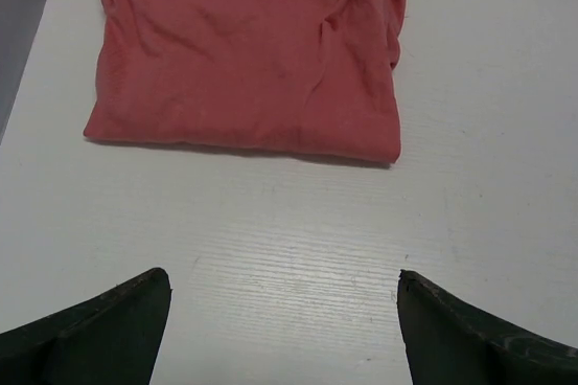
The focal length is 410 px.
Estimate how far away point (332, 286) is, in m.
0.318
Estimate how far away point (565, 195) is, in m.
0.359
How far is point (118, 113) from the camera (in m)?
0.313
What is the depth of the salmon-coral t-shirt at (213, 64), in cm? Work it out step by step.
True size ~ 23.5 cm
Opposite edges: (99, 61), (392, 71)
Size in pixels = sqrt((392 - 99)**2 + (71 - 61)**2) = 293 px
Distance from the camera = focal length * true size / size in pixels = 410 * 23.5 / 293 = 32.9 cm
